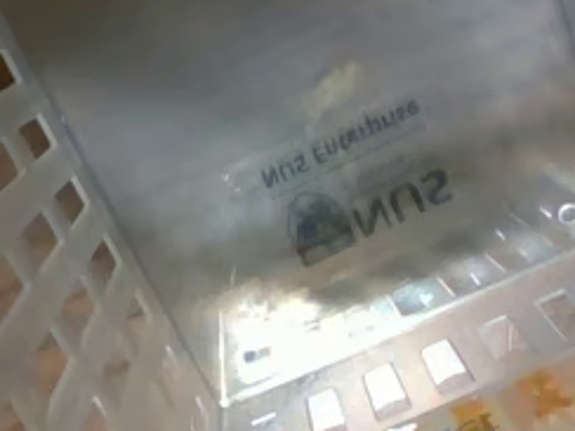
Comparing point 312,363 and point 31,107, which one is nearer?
point 31,107

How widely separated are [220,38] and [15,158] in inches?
1.89

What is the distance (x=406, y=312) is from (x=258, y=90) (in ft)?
0.20

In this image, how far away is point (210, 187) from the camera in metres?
0.16

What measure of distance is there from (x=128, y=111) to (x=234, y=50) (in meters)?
0.03

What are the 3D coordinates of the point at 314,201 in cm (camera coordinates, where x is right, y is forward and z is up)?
(0.6, 16.6, 0.3)

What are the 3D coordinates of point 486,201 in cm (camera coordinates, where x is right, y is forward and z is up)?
(4.4, 16.9, 0.3)

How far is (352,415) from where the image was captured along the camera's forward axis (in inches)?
6.32

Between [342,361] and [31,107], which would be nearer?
[31,107]

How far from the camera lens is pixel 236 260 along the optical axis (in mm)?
168

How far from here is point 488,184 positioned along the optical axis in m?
0.17

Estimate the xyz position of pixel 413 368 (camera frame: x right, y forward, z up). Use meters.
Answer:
(0.027, 0.165, -0.033)

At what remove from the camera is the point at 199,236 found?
6.53 inches

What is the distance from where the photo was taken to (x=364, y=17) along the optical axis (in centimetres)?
15.5

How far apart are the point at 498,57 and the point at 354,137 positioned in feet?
0.11

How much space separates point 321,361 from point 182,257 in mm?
41

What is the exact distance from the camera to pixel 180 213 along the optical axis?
6.45 inches

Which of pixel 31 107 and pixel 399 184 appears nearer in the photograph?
pixel 31 107

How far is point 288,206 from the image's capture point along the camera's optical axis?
16.6cm

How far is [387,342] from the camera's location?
175 millimetres
